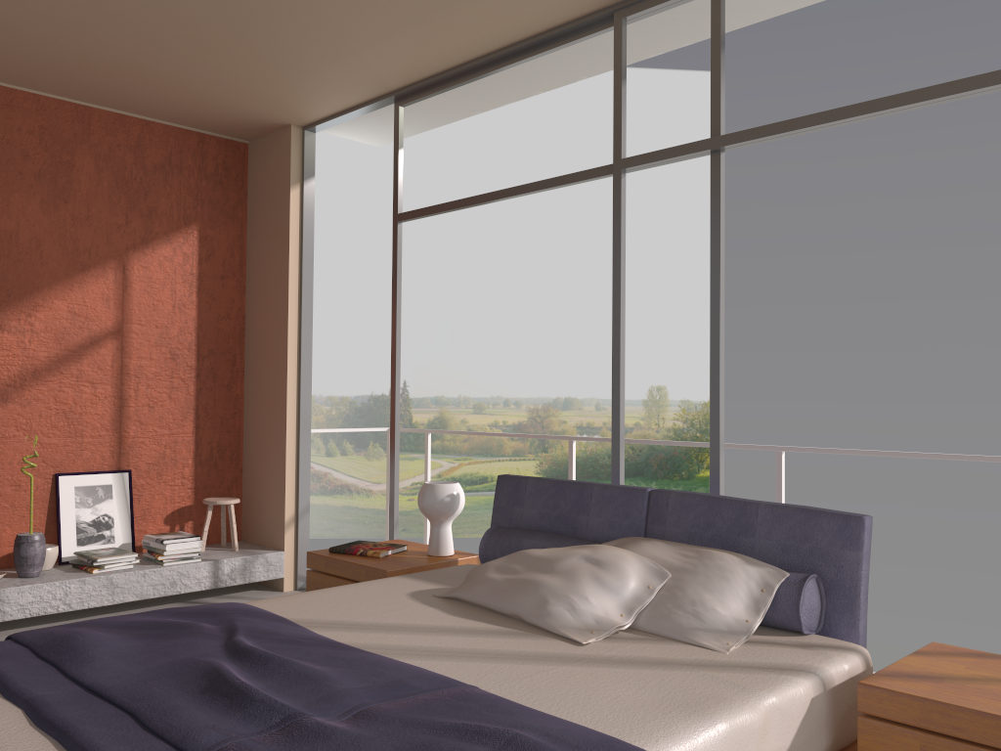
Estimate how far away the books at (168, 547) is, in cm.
547.5
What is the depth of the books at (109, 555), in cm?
521.1
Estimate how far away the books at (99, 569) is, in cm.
520.0
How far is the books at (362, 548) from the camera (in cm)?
416.2
